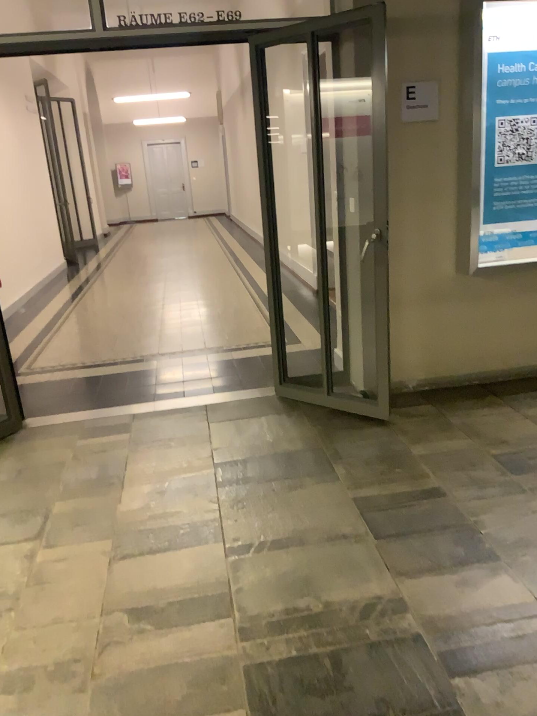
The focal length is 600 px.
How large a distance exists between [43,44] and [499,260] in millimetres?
2842

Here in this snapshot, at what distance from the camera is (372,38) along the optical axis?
2.84 metres

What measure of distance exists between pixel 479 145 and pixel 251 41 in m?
1.39

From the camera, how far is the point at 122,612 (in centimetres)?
211

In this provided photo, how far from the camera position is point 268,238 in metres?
3.54

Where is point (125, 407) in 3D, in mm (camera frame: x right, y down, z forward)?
(-940, 321, 3941)

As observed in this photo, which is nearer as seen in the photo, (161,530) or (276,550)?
(276,550)

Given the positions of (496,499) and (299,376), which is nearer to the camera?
(496,499)

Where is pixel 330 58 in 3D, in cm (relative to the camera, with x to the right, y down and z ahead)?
(35, -171, 340)

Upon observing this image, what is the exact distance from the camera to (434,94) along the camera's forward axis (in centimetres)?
331

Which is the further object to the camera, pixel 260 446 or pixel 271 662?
pixel 260 446

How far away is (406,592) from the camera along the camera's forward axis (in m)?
2.11

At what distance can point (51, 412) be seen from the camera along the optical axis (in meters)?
3.92

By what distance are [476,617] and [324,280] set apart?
6.50 feet

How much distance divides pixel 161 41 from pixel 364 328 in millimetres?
1971

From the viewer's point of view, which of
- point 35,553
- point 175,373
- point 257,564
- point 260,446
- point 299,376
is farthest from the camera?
point 175,373

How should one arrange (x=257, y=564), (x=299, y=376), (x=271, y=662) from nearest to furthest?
(x=271, y=662), (x=257, y=564), (x=299, y=376)

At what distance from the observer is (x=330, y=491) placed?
2785mm

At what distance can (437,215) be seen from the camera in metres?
3.52

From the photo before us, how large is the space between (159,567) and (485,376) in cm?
248

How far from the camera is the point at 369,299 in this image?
11.7 ft

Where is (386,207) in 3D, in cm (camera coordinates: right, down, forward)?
(68, -87, 345)

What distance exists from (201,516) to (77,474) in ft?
2.74
